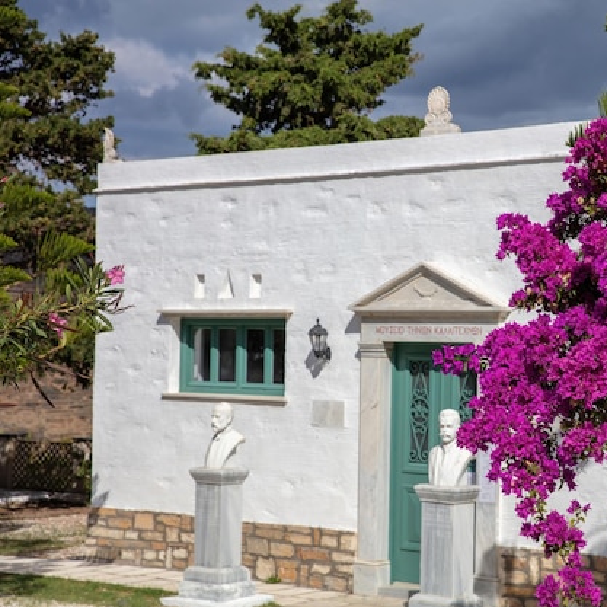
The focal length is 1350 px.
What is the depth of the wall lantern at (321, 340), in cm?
1205.5
